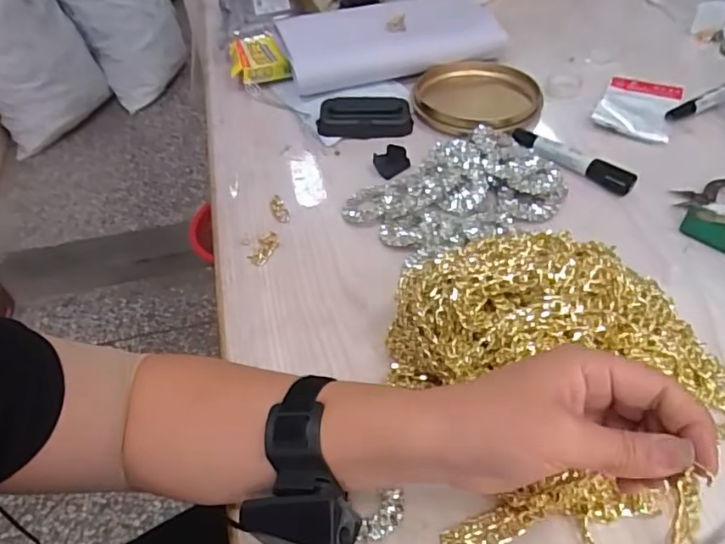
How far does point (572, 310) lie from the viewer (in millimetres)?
364

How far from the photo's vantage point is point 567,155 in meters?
0.59

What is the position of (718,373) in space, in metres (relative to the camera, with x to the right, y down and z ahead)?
(0.262, 0.076, 0.410)

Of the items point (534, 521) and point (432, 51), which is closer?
point (534, 521)

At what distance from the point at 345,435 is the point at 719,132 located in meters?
0.56

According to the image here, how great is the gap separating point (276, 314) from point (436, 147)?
0.26 metres

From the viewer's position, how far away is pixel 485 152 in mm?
576

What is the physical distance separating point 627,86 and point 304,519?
2.113ft

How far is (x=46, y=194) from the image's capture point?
181.8 centimetres

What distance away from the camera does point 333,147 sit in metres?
0.64

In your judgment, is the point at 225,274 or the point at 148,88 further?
the point at 148,88

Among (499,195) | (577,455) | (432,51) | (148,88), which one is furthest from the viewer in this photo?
(148,88)

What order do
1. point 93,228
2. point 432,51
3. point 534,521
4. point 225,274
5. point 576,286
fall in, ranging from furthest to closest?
point 93,228 > point 432,51 > point 225,274 > point 576,286 > point 534,521

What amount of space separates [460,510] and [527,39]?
0.73 metres

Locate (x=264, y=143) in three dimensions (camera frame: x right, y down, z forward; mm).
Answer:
(-117, -149, 655)

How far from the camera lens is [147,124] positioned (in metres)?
2.16

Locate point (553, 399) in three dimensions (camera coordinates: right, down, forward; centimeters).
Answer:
(9.1, 6.2, 26.2)

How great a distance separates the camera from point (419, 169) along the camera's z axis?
57.7cm

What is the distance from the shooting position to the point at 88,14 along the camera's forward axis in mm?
1988

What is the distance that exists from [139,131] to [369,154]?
1705 millimetres

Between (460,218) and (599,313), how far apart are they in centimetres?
20.0

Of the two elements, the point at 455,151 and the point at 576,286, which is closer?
the point at 576,286

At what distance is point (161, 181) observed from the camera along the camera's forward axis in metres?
1.83
